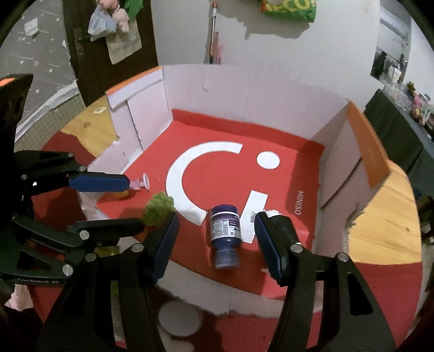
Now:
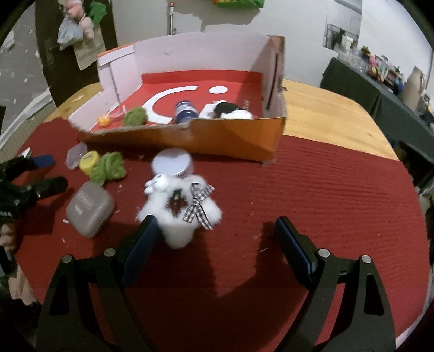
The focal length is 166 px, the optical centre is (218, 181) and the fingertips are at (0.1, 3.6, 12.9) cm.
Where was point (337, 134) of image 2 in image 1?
[376, 241]
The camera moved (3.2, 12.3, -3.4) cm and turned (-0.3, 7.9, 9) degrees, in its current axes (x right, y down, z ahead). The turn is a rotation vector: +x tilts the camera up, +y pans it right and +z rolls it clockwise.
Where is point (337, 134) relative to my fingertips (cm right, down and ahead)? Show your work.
In image 1: (376, 241)
Lens distortion: too large to triangulate
Depth ~ 21.0 cm
Right of the camera ~ 19.0 cm
Down from the camera ~ -7.5 cm
Offset = (right, down, depth) - fingertips = (19.0, -7.5, 21.0) - (0.1, 3.6, 12.9) = (18.9, -11.1, 8.1) cm
If I closed now, would that point be between the fingertips? no
